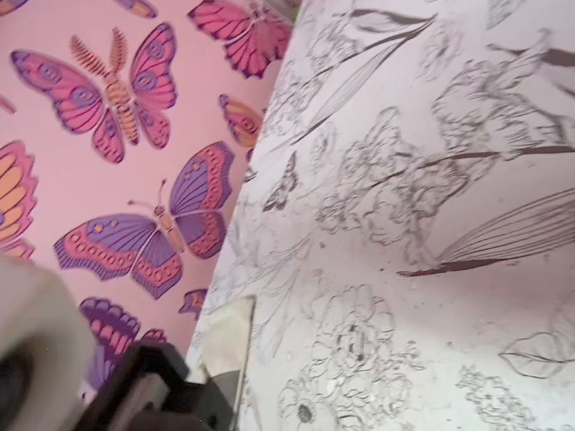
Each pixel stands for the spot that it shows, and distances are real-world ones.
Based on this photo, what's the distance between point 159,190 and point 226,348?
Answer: Around 280 mm.
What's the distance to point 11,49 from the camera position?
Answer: I'd estimate 640 mm.
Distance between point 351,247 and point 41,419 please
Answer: The distance is about 369 mm.
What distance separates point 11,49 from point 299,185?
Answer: ~405 mm
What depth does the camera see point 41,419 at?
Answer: It's about 74 mm away.
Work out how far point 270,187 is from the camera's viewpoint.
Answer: 623 mm from the camera.
